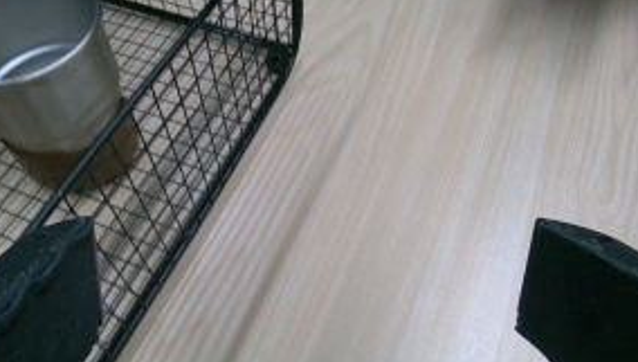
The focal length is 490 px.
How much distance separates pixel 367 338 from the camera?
232 millimetres

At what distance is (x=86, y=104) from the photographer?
0.217 meters

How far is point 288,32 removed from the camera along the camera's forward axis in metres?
0.356

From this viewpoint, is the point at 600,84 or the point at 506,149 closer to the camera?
the point at 506,149

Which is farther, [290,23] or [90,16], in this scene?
[290,23]

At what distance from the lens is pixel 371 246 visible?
0.260 m

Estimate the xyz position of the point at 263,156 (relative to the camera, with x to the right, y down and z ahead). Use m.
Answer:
(-0.033, -0.015, 0.291)

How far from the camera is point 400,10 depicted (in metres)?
0.373

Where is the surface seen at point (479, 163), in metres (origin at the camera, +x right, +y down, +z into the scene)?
(0.092, -0.010, 0.294)

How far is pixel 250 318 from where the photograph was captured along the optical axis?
0.234 metres

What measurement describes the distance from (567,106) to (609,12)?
0.106 meters

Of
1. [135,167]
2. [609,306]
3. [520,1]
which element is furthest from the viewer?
[520,1]

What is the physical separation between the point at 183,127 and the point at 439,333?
0.609 ft

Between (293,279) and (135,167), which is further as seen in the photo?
(135,167)

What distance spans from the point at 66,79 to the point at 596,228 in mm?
272

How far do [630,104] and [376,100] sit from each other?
15.6 centimetres

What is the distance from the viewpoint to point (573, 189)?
0.286m

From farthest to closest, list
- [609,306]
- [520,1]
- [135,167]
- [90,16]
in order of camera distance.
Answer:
1. [520,1]
2. [135,167]
3. [90,16]
4. [609,306]

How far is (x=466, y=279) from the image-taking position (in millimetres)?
252

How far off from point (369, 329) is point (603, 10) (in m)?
0.299

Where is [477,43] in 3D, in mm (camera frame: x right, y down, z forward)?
(108, -94, 354)

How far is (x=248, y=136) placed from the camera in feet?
0.959

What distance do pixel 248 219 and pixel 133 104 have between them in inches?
4.39
